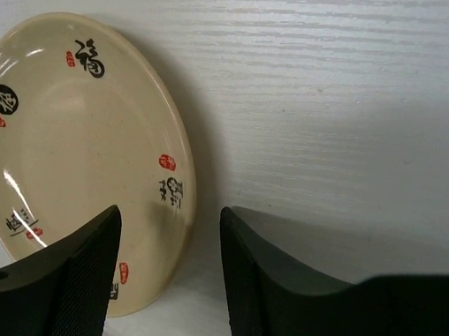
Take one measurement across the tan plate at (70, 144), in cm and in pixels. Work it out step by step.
Physical size ≈ 15.0 cm
Edges: (25, 20), (142, 308)
Size in pixels = √((142 − 25)² + (308 − 20)²) = 311 px
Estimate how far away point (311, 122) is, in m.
0.12
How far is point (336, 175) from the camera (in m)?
0.12
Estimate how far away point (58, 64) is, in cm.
17.7
